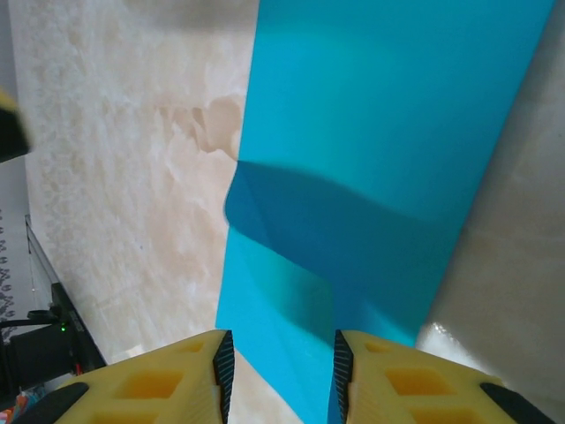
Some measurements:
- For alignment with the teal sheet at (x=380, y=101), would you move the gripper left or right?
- right
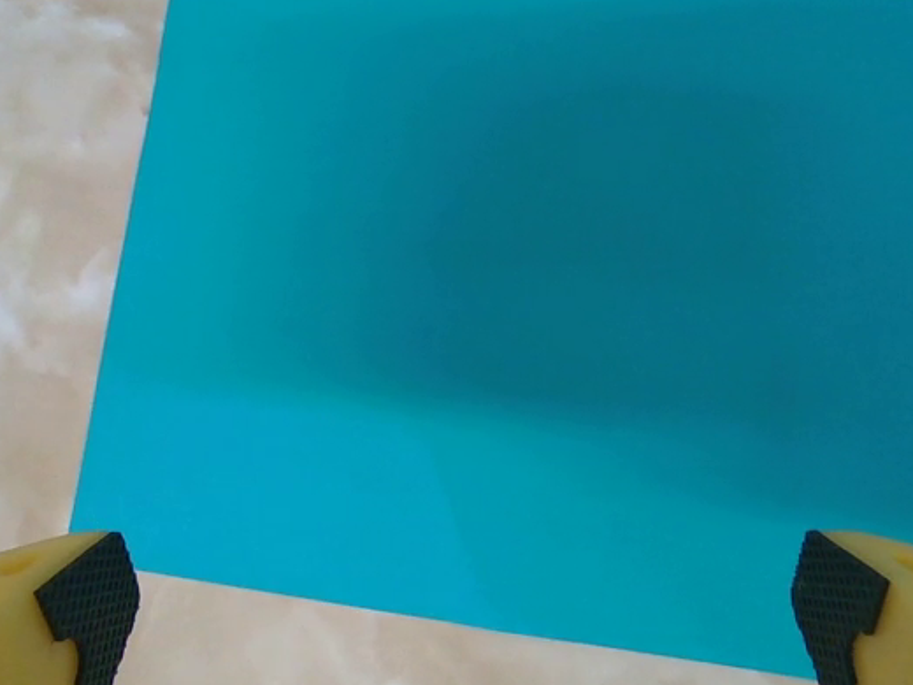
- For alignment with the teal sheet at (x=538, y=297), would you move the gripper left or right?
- right
